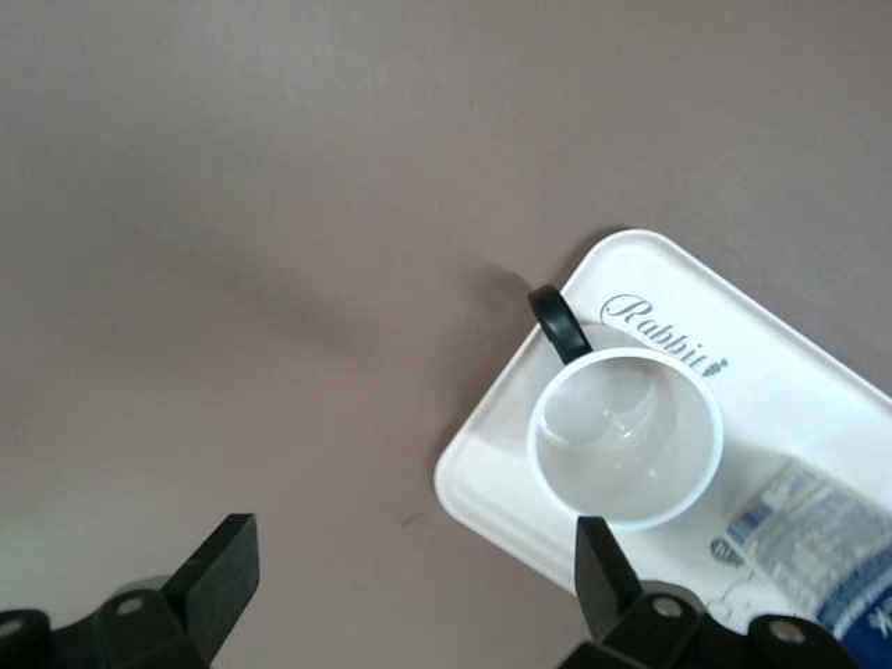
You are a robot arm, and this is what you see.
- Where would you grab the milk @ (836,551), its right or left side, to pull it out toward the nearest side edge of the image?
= right
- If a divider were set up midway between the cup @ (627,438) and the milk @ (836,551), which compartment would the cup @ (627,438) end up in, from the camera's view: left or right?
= left
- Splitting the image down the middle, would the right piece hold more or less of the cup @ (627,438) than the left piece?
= more
